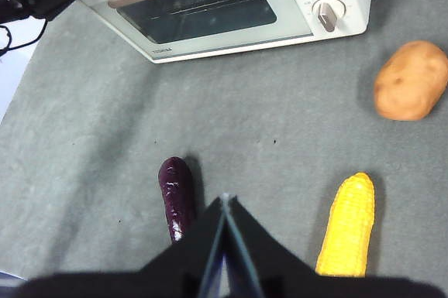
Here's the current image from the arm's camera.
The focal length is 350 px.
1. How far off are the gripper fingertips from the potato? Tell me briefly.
The separation between the fingertips and the potato measures 29.0 cm.
